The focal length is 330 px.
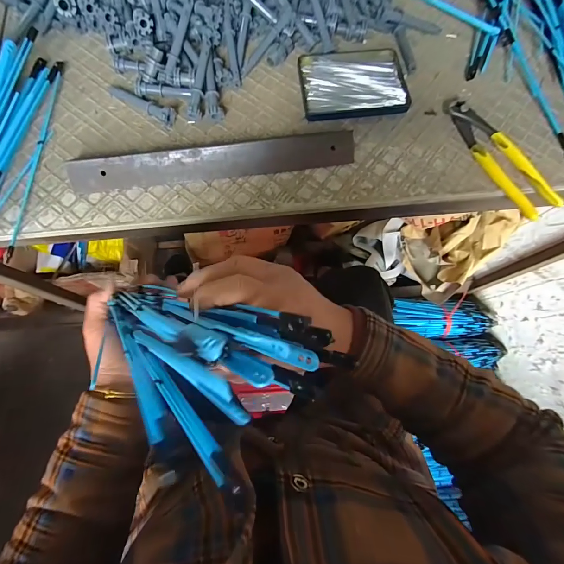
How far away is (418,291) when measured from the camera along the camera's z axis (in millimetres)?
920

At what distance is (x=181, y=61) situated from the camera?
396 millimetres

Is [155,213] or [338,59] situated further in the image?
[338,59]

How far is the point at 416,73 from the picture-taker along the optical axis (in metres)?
0.420

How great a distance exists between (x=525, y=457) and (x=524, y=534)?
5.1cm

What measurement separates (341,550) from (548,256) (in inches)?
33.88

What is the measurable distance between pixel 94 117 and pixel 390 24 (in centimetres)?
40.2

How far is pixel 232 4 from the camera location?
1.282ft

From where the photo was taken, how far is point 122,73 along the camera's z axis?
0.393m

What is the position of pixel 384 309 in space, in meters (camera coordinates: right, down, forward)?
(0.157, 0.041, 0.513)

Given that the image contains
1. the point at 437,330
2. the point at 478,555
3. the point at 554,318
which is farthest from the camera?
the point at 437,330

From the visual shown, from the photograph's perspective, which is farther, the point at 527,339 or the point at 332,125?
the point at 527,339

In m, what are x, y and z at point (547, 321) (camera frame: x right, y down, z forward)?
(0.620, 0.090, 0.798)

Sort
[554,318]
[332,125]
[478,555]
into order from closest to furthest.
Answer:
[478,555] → [332,125] → [554,318]

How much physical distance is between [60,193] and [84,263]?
2.120 ft

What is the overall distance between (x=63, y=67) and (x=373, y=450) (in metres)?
0.616

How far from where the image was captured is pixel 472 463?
0.858 ft

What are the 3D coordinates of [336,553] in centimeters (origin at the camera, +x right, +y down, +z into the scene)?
(3.0, 15.3, 19.0)

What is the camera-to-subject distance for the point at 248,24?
0.403m

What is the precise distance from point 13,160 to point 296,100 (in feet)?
1.115

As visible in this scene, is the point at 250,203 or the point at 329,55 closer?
the point at 250,203

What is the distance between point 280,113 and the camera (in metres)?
0.398

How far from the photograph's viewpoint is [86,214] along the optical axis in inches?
13.68
